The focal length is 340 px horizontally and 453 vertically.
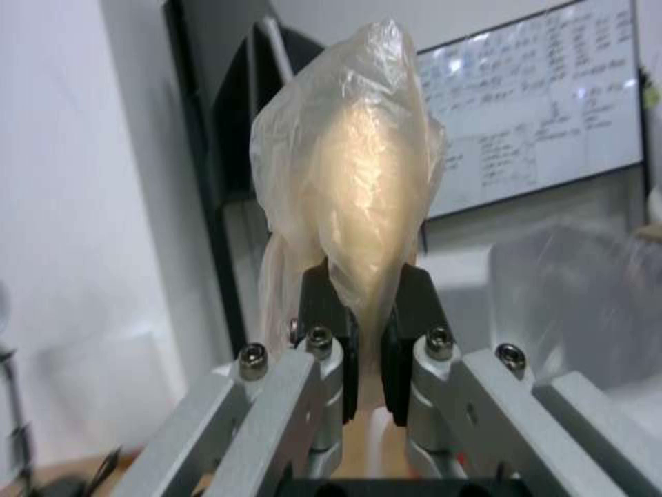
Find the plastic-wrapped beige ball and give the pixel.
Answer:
(351, 186)

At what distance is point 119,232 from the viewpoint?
2.478 ft

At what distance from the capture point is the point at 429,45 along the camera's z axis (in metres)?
2.32

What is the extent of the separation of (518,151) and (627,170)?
855 millimetres

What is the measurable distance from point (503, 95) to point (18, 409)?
8.474 feet

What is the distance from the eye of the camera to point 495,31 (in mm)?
2173

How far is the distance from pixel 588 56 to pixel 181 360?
2.66m

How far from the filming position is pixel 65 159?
29.23 inches

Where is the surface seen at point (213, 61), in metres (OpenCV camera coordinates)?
(-0.299, -0.351, 0.835)

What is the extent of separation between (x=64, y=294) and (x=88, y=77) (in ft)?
1.26

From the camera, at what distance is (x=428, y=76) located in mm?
2269

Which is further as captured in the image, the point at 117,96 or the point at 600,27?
the point at 600,27

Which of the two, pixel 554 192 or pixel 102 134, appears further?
pixel 554 192

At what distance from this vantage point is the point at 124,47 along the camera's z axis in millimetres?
762

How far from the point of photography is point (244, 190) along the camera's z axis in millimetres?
928

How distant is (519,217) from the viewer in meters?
2.50

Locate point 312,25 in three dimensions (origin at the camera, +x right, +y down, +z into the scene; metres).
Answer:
(-0.148, -1.203, 2.404)

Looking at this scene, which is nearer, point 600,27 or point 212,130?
point 212,130
